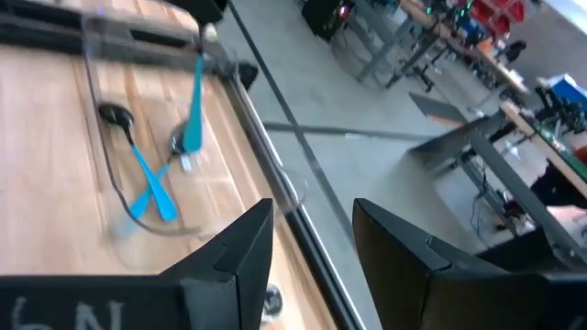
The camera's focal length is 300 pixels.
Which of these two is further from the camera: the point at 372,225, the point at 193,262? the point at 372,225
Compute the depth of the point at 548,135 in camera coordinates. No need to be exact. That's 227 centimetres.
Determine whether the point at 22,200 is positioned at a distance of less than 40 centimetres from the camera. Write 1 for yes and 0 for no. 1
